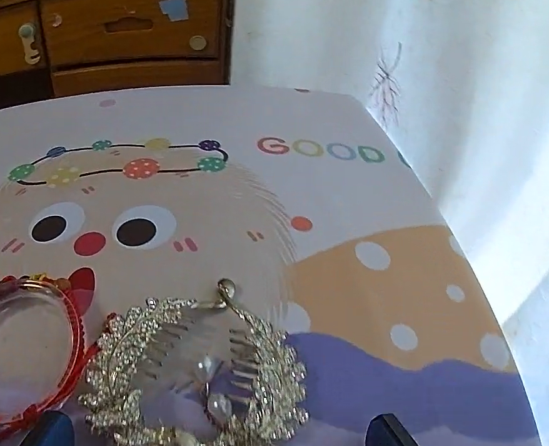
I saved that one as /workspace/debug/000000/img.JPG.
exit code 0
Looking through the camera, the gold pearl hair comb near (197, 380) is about 11.9 cm away.
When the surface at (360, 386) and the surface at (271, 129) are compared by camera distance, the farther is the surface at (271, 129).
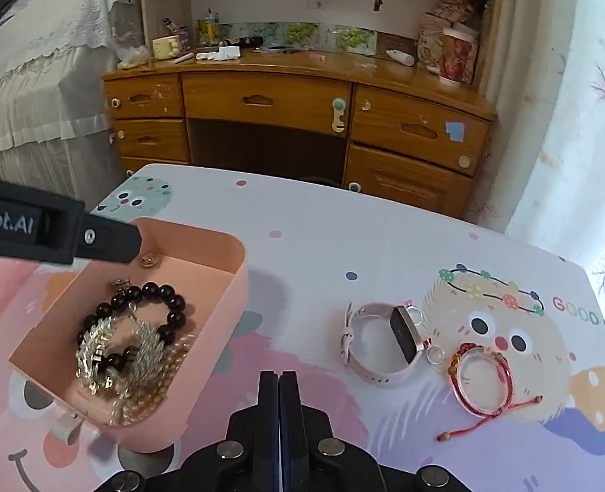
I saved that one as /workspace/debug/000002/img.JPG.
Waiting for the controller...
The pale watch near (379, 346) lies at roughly 24.7 cm from the camera.
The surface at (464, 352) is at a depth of 23.7 cm.
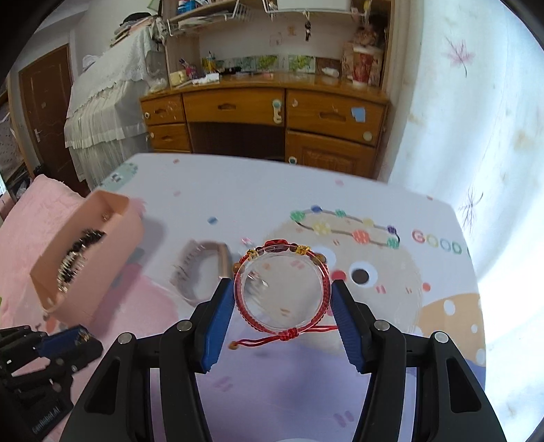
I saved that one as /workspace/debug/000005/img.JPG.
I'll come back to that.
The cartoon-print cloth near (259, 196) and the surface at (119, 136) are 123.0 cm apart.
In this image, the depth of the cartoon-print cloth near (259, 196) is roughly 27.6 cm.
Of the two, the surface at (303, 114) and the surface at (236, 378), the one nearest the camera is the surface at (236, 378).
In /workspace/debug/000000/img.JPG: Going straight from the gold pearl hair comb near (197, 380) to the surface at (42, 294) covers 7.5 cm.
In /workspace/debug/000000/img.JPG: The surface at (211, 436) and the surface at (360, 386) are 5.6 cm apart.
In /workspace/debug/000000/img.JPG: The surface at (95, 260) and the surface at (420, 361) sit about 14.2 cm from each other.
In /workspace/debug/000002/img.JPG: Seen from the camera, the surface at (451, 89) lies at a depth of 76.5 cm.
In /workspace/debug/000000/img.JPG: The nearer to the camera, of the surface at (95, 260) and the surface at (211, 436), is the surface at (211, 436).
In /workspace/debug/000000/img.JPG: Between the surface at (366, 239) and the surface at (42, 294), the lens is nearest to the surface at (42, 294).
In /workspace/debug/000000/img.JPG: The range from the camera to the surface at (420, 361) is 13.8 cm.
